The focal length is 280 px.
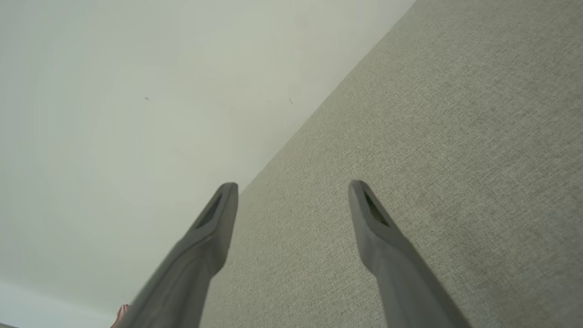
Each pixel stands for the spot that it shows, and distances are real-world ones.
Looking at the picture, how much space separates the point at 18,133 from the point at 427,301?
0.893 meters

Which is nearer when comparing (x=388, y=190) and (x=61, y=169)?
(x=388, y=190)

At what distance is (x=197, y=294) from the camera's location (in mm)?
72

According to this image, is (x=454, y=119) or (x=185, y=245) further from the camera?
(x=454, y=119)

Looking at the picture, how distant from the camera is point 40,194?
74.3cm

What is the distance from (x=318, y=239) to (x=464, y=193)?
0.409 feet

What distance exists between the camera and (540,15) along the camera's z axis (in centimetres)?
18.1

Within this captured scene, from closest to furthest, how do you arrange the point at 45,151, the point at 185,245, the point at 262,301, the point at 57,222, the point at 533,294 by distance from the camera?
1. the point at 185,245
2. the point at 533,294
3. the point at 262,301
4. the point at 45,151
5. the point at 57,222

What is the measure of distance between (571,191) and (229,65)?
55.2 cm

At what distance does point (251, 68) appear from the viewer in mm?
569

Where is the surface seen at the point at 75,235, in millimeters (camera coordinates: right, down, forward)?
(-642, 212, 824)

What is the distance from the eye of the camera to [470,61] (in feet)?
0.691

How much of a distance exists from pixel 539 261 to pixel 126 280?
1.132 m

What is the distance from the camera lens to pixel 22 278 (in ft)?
3.062

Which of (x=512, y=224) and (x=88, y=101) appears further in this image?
(x=88, y=101)

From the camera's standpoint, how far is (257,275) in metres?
0.295

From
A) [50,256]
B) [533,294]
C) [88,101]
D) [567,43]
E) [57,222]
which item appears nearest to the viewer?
[533,294]

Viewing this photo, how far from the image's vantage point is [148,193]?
74.0 centimetres

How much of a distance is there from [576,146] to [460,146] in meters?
0.059

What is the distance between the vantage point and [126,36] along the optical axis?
0.540m

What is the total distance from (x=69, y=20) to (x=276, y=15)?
1.244 feet

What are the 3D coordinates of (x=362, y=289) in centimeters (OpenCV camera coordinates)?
(4.9, 8.6, 18.4)

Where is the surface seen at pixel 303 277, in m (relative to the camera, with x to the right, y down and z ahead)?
(0.011, 0.097, 0.233)
